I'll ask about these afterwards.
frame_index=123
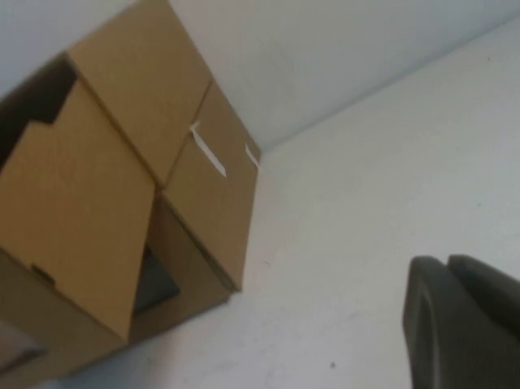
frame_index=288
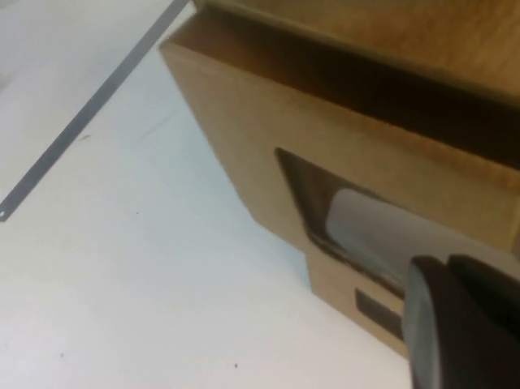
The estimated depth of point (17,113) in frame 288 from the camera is 0.726 m.
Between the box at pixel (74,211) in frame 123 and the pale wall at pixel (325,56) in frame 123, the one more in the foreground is the box.
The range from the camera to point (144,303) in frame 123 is 0.555 m.
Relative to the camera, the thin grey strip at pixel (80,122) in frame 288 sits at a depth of 0.668 m.
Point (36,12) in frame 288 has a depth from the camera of 0.902 m.
